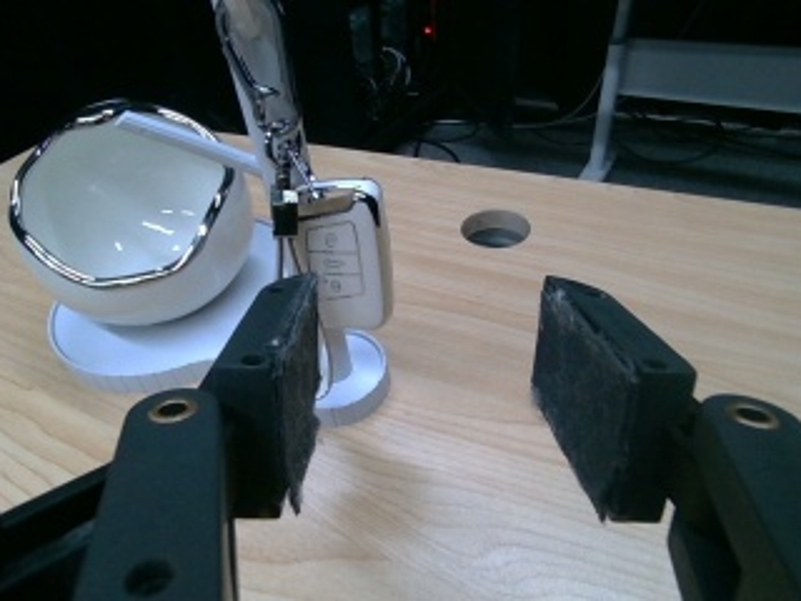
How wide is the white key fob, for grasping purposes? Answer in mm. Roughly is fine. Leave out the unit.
35
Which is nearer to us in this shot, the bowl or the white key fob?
white key fob
